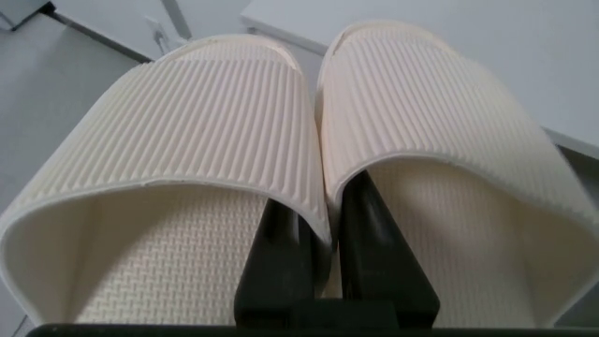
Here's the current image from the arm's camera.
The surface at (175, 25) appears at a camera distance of 839mm.
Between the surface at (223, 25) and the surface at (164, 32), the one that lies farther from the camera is the surface at (164, 32).
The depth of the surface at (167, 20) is 836mm.
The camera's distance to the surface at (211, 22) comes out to 749mm.
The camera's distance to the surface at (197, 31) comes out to 806mm.
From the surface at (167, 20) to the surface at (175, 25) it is 26mm.
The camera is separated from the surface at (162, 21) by 851mm.
